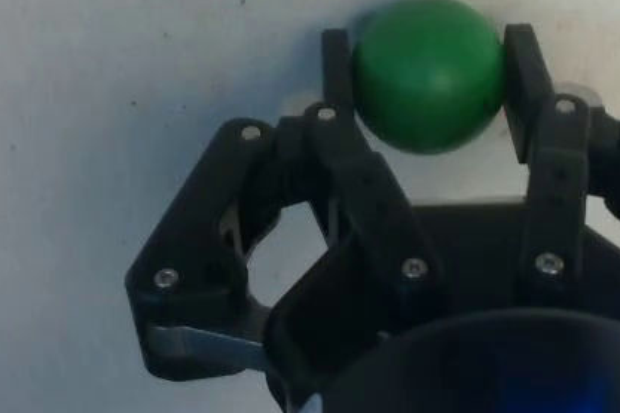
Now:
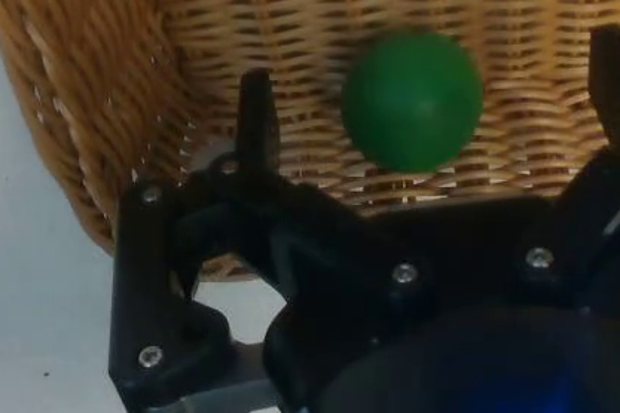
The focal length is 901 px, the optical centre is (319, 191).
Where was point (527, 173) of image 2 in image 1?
out of view
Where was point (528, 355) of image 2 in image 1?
on the gripper
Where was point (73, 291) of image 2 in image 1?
out of view
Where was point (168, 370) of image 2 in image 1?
moved
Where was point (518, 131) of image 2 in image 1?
out of view
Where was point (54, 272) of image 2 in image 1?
out of view
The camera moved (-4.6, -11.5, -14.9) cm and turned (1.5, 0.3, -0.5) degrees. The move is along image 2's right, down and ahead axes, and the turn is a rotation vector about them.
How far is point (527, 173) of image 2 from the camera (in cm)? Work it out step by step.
In image 1: out of view, so can't triangulate
Depth by eye ≈ 30.8 cm
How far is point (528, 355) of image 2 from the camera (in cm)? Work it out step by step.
In image 1: it moves with the camera, so can't triangulate
Depth by eye ≈ 11.6 cm
